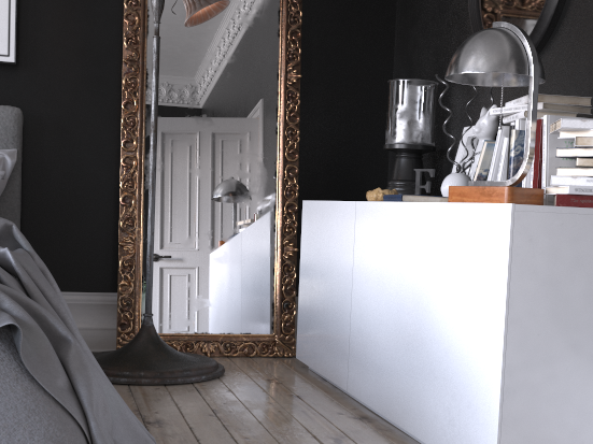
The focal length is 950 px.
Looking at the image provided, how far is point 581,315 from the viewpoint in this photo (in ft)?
9.13

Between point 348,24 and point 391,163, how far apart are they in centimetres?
85

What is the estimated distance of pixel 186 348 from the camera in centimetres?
523

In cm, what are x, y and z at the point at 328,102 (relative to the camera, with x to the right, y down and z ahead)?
(19, -69, 561)

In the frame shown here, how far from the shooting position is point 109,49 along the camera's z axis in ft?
17.4

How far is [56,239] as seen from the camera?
5.26m

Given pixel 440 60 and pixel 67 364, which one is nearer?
pixel 67 364

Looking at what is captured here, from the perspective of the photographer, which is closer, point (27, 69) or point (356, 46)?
point (27, 69)

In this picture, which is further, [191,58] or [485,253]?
[191,58]

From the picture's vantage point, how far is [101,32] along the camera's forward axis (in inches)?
208

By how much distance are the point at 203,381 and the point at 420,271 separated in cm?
156

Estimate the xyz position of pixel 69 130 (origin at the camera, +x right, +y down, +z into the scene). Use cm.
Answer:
(-122, -49, 527)

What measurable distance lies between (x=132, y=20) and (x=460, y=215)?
110 inches

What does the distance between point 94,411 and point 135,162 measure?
276 cm

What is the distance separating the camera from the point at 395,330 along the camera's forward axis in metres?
3.60

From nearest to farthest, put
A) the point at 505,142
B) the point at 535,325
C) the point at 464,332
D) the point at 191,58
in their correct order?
the point at 535,325 → the point at 464,332 → the point at 505,142 → the point at 191,58

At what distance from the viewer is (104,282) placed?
5.33 m

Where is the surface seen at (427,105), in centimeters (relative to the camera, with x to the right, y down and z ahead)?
(66, -58, 478)

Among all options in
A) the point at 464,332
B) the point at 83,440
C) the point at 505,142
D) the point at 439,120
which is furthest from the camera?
the point at 439,120

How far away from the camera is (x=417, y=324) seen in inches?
133

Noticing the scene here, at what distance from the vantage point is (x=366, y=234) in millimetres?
3987

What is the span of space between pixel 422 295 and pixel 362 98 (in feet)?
8.26

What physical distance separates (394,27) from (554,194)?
2.96m
